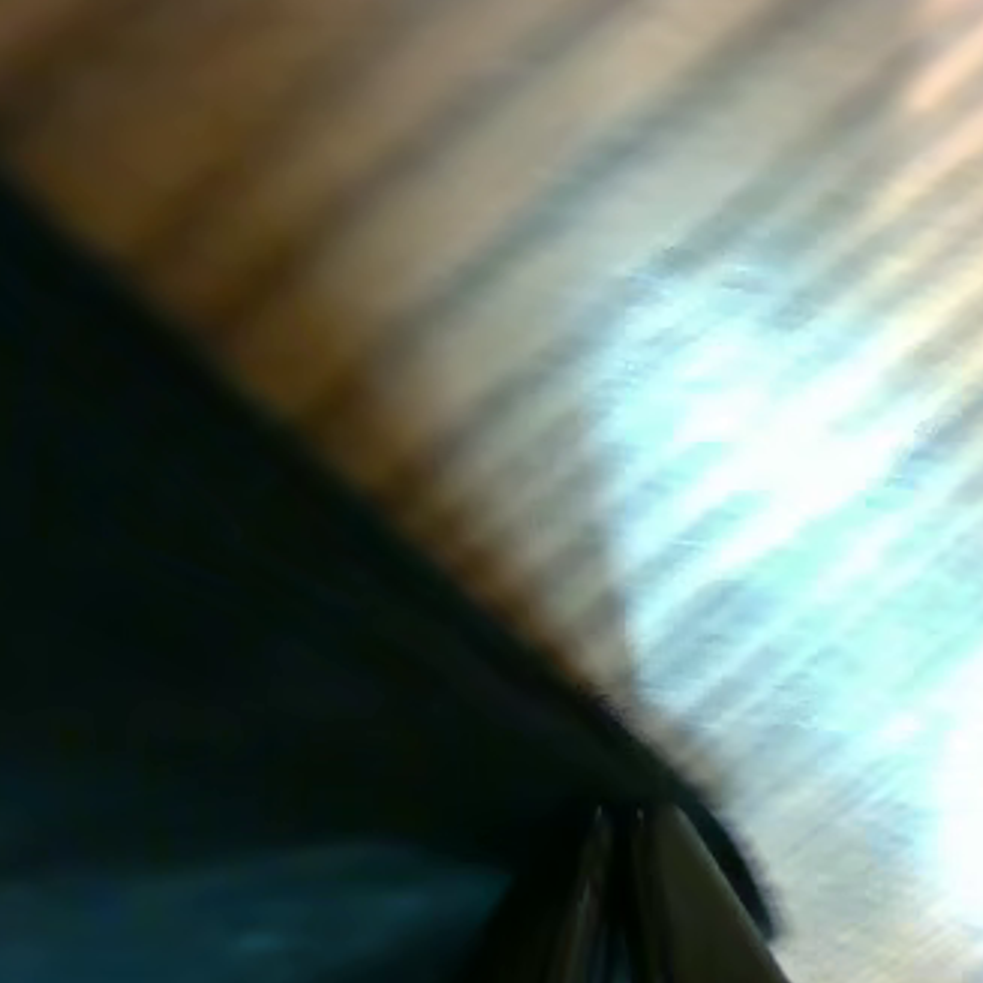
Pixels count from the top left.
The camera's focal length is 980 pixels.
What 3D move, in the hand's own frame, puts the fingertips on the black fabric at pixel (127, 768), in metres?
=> 0.043 metres to the left, then 0.014 metres up, then 0.004 metres back
